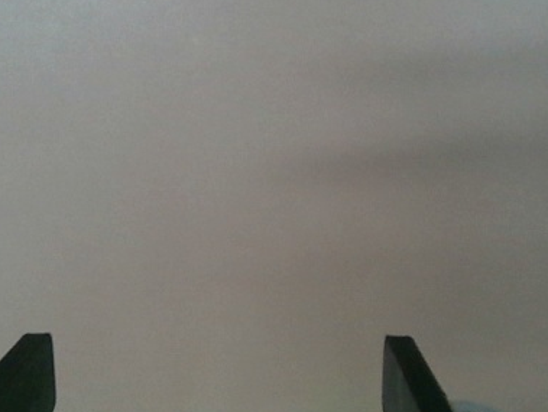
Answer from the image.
Report the depth value at the spot at [211, 350]. Give it in centimeters. Format: JSON

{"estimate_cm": 66.3}

Work out how far the spot at [278, 152] is from the camera's viewpoint. Give it in centimeters. Format: JSON

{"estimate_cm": 59.2}

What's the straight distance from the spot at [256, 216] over to the spot at [278, 152], in centimeters? Format: JSON

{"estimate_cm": 7.4}

